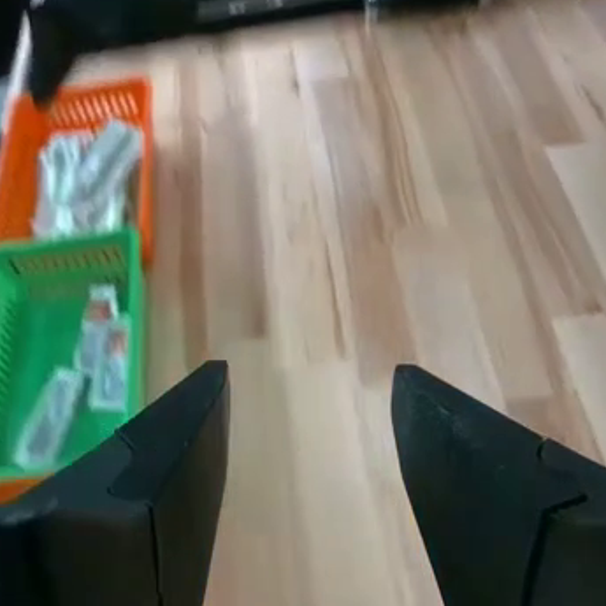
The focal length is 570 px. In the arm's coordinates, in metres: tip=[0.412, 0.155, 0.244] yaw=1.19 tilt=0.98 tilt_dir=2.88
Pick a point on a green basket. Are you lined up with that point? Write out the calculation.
Green basket: at (28, 283)
Spot straight below the gripper: (370, 586)
Offset right in the picture ≈ -0.213 m
Offset up in the picture ≈ 0.184 m
Picture right, in the arm's axes = (cos(yaw), sin(yaw)) = (cos(1.19), sin(1.19)) = (0.372, 0.928)
Picture up, in the arm's axes = (-sin(yaw), cos(yaw)) = (-0.928, 0.372)
Move = offset right × picture right + offset up × picture up = -0.213 × (0.372, 0.928) + 0.184 × (-0.928, 0.372) = (-0.250, -0.129) m
Goal = tip + move = (0.412, 0.155) + (-0.250, -0.129) = (0.162, 0.026) m
Length of the move = √((-0.250)² + (-0.129)²) = 0.281 m
Lined up (within 0.02 m)? 0.281 ≥ 0.02, so no
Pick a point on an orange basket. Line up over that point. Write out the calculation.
Orange basket: at (90, 104)
Spot straight below the gripper: (370, 586)
Offset right in the picture ≈ -0.184 m
Offset up in the picture ≈ 0.333 m
Picture right, in the arm's axes = (cos(yaw), sin(yaw)) = (cos(1.19), sin(1.19)) = (0.372, 0.928)
Picture up, in the arm's axes = (-sin(yaw), cos(yaw)) = (-0.928, 0.372)
Move = offset right × picture right + offset up × picture up = -0.184 × (0.372, 0.928) + 0.333 × (-0.928, 0.372) = (-0.377, -0.047) m
Goal = tip + move = (0.412, 0.155) + (-0.377, -0.047) = (0.035, 0.108) m
Length of the move = √((-0.377)² + (-0.047)²) = 0.380 m
Lined up before moving (within 0.02 m)? 0.380 ≥ 0.02, so no
